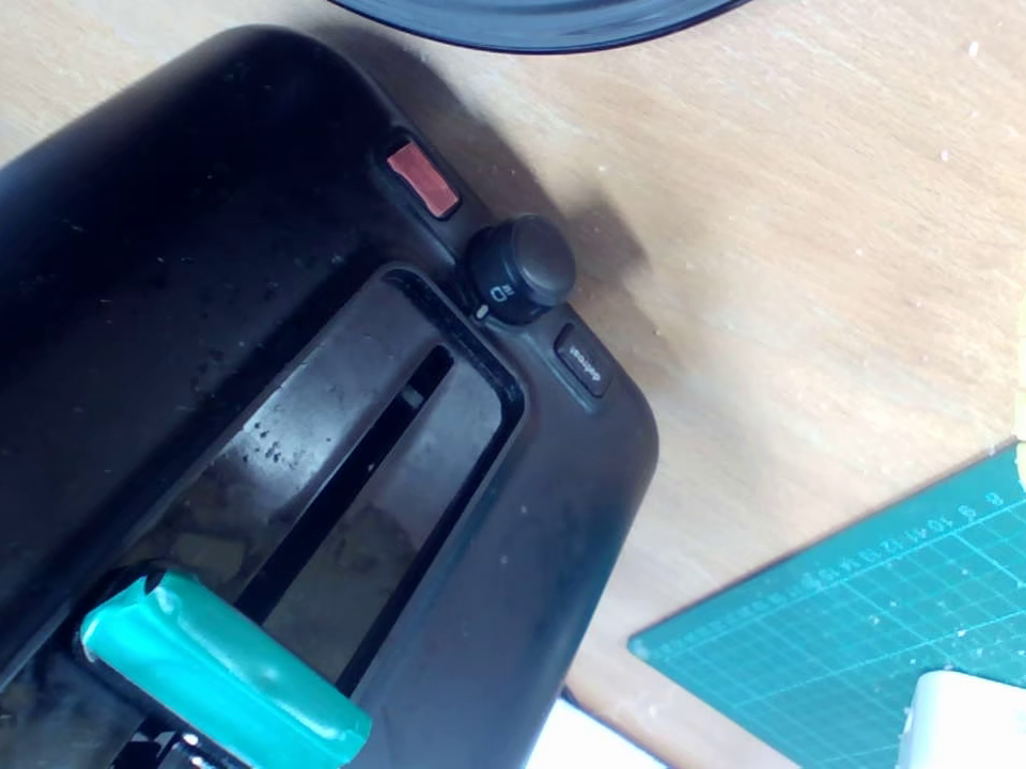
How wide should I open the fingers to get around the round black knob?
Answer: About 3.8 cm across.
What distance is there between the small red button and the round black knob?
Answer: Straight line: 4.7 cm.
